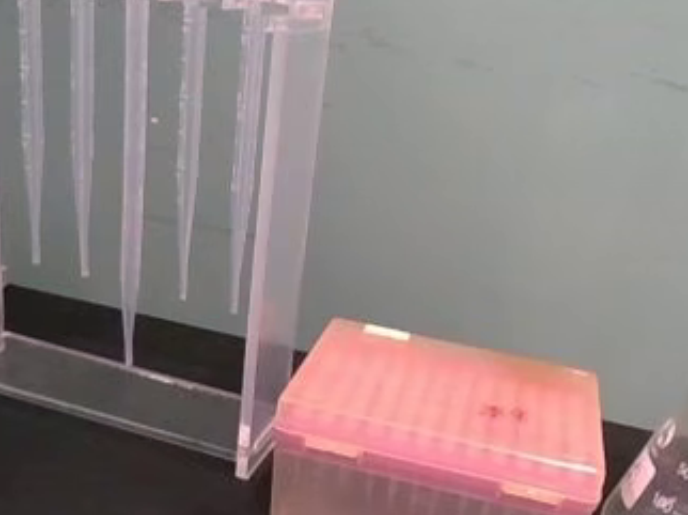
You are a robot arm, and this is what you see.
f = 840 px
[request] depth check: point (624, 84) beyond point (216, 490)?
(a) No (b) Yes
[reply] b
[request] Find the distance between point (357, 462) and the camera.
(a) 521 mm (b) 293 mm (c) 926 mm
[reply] b
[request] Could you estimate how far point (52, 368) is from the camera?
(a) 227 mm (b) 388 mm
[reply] b
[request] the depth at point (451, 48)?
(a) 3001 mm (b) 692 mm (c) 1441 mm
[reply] b
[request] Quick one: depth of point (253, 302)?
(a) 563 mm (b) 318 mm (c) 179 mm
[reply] b
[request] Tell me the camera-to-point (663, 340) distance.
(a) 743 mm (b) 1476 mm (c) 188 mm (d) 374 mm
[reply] a
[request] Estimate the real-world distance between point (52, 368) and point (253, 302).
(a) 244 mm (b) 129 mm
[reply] b
